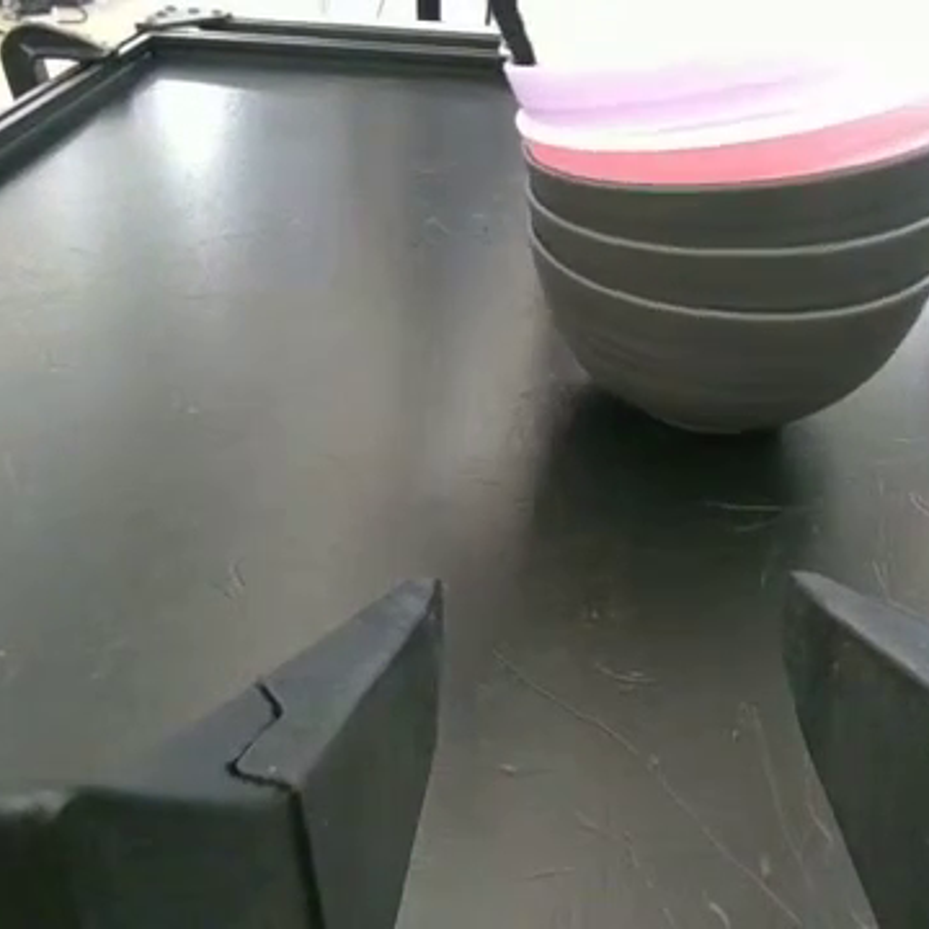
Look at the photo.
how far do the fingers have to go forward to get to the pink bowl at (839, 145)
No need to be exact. About 0.14 metres along the axis.
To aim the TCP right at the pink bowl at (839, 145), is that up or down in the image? The gripper should go up.
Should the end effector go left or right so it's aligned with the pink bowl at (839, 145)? Right for the pink bowl at (839, 145).
